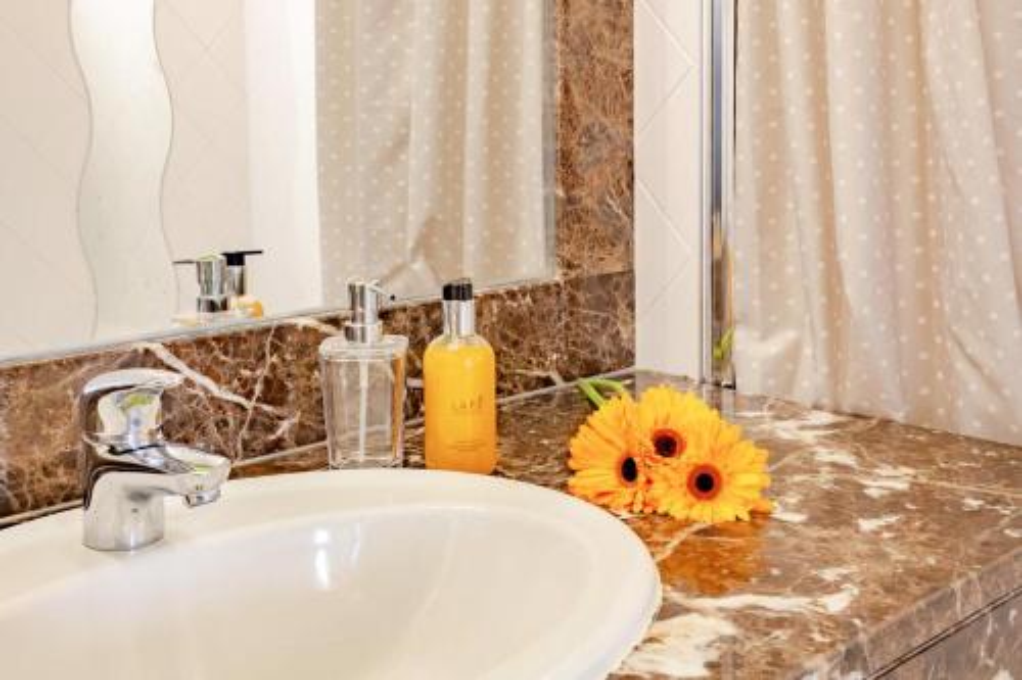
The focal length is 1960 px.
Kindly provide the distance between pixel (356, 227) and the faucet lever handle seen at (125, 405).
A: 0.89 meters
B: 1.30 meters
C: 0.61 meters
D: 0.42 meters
D: 0.42 meters
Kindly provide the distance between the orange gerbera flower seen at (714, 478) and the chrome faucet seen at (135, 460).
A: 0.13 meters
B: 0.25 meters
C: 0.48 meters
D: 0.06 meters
C: 0.48 meters
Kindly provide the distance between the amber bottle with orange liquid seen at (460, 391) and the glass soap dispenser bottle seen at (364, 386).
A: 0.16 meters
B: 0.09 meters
B: 0.09 meters
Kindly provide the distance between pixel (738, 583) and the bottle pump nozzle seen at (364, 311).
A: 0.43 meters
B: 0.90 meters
A: 0.43 meters
